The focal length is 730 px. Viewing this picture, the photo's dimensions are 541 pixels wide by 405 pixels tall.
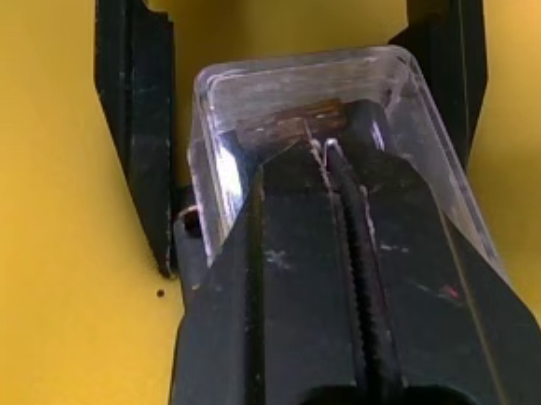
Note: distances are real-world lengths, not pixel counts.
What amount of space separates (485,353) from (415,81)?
71 millimetres

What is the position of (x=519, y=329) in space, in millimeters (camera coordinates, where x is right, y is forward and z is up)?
(22, 67, -11)

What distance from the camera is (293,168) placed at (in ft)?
0.27

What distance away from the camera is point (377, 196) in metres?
0.08

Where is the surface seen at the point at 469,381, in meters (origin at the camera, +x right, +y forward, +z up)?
(0.016, 0.061, -0.014)

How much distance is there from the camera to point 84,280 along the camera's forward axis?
0.15 m

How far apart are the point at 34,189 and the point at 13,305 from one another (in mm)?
25

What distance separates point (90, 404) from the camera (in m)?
0.14

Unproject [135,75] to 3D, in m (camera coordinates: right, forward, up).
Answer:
(-0.027, 0.144, 0.026)

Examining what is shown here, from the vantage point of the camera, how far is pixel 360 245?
0.234 ft

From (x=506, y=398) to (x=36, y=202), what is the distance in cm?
11.9

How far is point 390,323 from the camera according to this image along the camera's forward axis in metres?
0.06

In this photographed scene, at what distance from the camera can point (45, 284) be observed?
0.15m

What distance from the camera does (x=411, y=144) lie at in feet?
0.41

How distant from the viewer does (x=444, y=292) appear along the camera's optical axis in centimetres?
6.7
